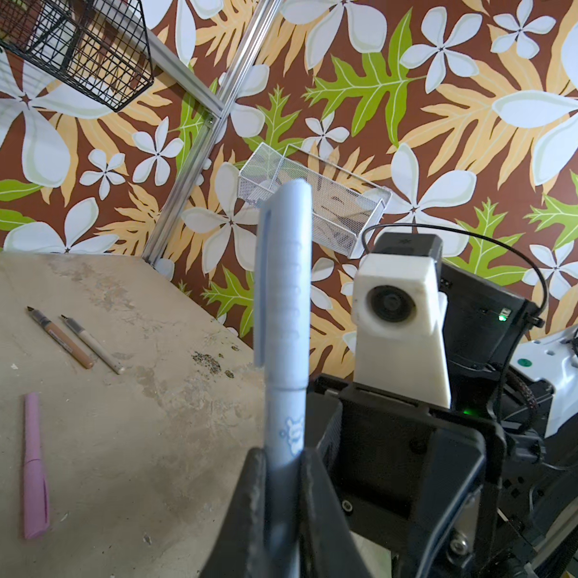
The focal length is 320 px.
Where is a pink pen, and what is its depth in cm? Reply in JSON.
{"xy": [34, 472], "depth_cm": 26.9}
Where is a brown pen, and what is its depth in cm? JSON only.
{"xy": [56, 334], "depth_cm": 41.6}
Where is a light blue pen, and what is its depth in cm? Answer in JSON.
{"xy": [284, 225], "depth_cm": 9.5}
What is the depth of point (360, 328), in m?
0.161
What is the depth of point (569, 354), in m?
0.265
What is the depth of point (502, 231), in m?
0.605
